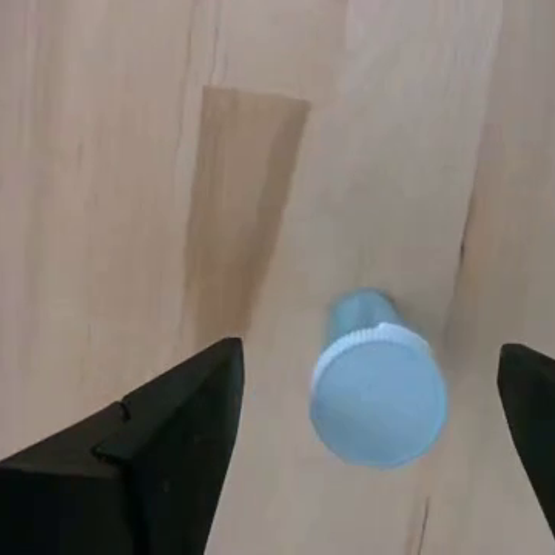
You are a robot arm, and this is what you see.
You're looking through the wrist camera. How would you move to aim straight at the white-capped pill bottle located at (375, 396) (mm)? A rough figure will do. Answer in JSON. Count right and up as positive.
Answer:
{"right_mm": -1, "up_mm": -2}
